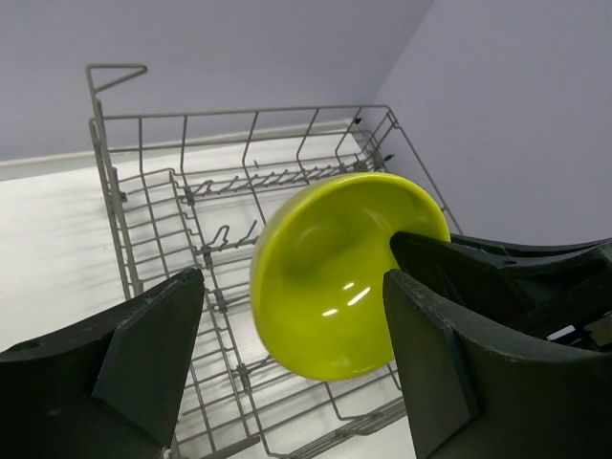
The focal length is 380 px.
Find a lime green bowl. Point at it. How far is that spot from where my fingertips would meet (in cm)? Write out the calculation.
Where the fingertips would meet: pixel (294, 275), depth ≈ 14.9 cm
Lime green bowl: pixel (321, 260), depth ≈ 22.8 cm
Forward = object depth - fingertip depth = 22.8 - 14.9 = 7.9 cm
Right of the fingertips ≈ 1.4 cm
Down from the fingertips ≈ 0.0 cm
Distance = √(forward² + right² + down²) = √(7.9² + 1.4² + 0.0²) = 8.0 cm
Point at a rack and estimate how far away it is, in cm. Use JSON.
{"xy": [189, 201], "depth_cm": 60.0}
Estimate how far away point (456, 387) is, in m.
0.08
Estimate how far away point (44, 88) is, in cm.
49.5
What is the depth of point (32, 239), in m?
0.53
